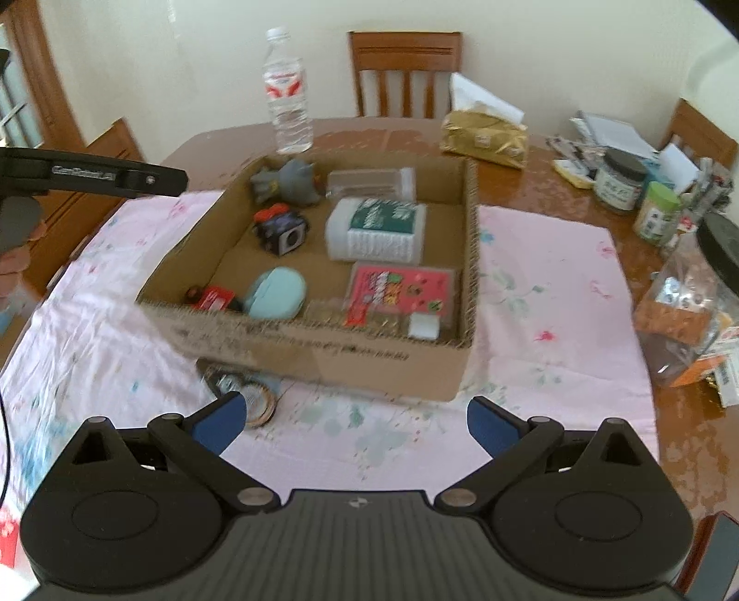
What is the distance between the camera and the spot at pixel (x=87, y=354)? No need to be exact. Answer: ~29 centimetres
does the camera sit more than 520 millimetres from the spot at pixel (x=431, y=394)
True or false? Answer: False
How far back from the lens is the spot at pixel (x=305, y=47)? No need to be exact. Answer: ~95 centimetres
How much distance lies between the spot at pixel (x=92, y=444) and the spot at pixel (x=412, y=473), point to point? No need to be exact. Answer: ~20 centimetres
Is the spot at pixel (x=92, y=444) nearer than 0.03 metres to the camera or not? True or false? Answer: False
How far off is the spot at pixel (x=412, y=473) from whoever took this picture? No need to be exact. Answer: ~21 centimetres
